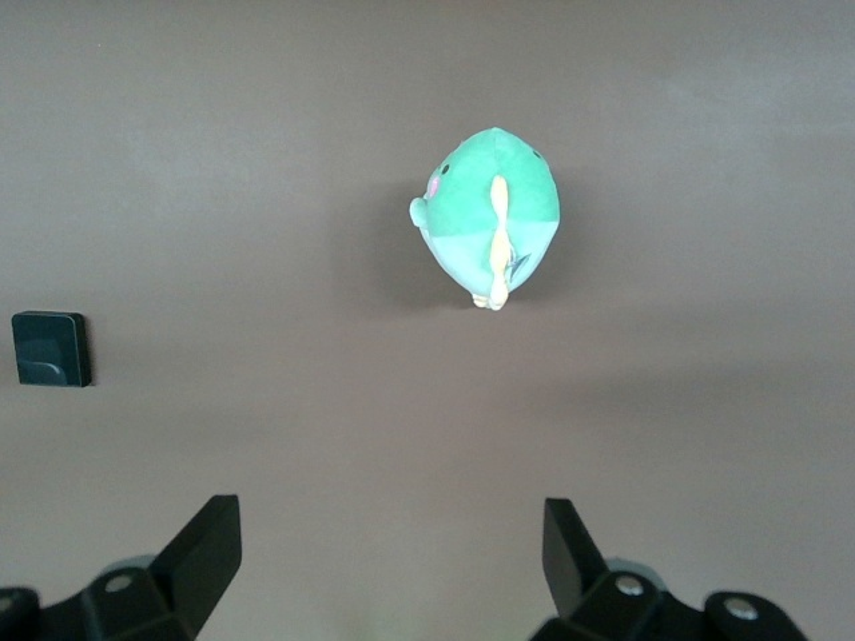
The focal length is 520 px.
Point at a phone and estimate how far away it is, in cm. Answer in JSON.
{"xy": [51, 347], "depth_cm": 57.6}
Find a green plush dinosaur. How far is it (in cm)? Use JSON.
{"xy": [490, 214], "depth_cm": 36.6}
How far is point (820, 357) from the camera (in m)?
0.566
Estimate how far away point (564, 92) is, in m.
0.518
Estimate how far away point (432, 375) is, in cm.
58.4
